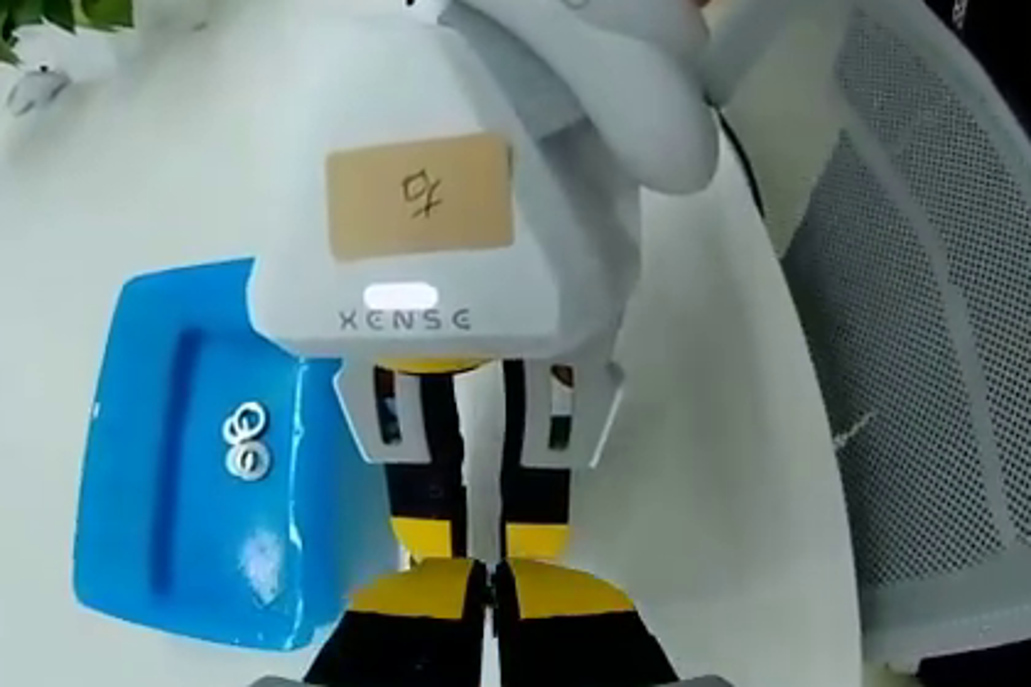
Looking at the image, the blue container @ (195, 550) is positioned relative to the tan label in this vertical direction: down.
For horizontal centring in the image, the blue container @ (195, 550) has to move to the right.
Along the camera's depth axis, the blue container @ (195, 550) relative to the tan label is farther.
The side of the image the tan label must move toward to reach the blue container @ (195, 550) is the left.
